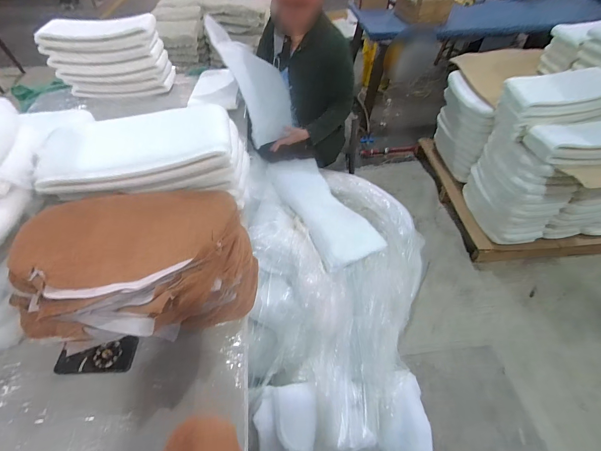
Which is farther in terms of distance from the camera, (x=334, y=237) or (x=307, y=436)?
(x=334, y=237)

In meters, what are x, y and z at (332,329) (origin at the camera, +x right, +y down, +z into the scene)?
(0.112, 0.360, 1.074)

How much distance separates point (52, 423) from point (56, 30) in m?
1.42

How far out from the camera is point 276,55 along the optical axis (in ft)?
4.52

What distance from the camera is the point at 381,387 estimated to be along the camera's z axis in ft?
3.55

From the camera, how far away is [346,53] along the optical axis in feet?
4.23

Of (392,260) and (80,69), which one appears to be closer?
(392,260)

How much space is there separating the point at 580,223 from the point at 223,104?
173.2 cm

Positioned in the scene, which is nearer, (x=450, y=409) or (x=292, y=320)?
(x=292, y=320)

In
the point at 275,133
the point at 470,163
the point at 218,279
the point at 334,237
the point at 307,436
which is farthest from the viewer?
the point at 470,163

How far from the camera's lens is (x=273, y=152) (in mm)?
1345

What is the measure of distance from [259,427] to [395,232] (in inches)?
34.12

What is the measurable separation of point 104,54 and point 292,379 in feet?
5.01

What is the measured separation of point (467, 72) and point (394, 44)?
0.60 meters

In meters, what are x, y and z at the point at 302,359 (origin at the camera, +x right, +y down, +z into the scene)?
(0.006, 0.449, 1.040)

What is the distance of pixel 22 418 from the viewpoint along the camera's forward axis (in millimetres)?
622

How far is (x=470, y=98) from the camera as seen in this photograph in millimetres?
1689

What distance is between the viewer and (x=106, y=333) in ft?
2.05

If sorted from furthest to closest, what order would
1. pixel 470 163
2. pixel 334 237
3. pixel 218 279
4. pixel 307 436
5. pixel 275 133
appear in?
pixel 470 163 > pixel 275 133 > pixel 334 237 > pixel 307 436 > pixel 218 279

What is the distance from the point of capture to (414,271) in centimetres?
137.1

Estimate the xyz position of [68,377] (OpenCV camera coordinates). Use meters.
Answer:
(-0.503, 0.330, 0.670)

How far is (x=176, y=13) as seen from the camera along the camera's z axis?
2255mm

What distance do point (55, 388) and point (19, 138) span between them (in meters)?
0.56
